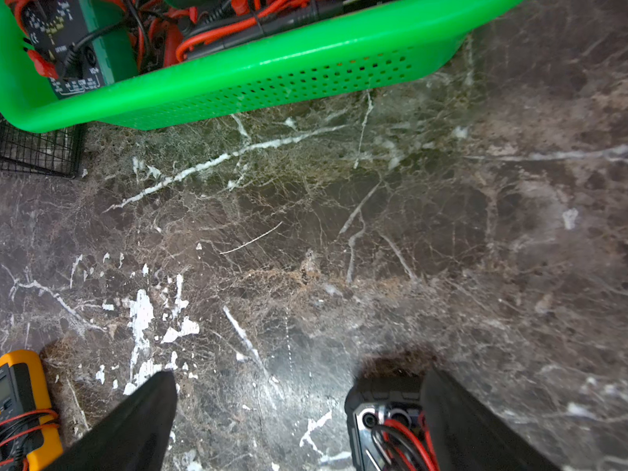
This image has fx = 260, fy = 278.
Guess how far pixel (243, 70) is from the lens. I need it in cm. Answer in a sentence.
Answer: Pixel (243, 70) lies at roughly 11.8 cm from the camera.
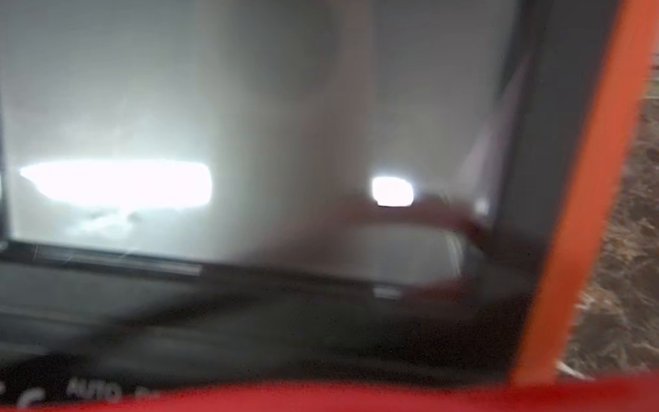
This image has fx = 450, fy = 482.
Guess how far pixel (132, 183) is from the lens. I need it in cm. Answer in a sentence.
Answer: Pixel (132, 183) lies at roughly 5.5 cm from the camera.
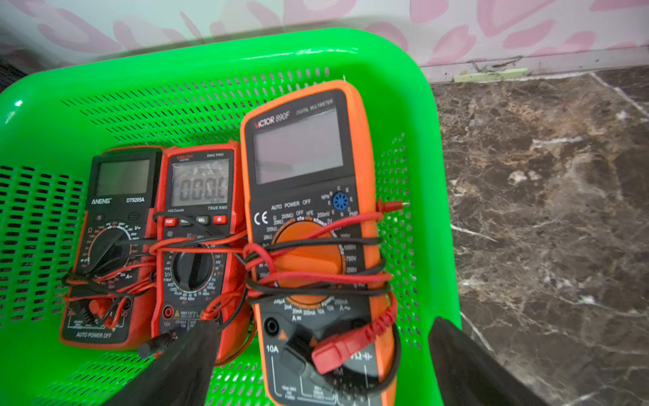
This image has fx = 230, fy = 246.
Guess how far pixel (565, 166) is from the lens. I need it in cm. Answer in a sentence.
Answer: Pixel (565, 166) lies at roughly 21.4 cm from the camera.
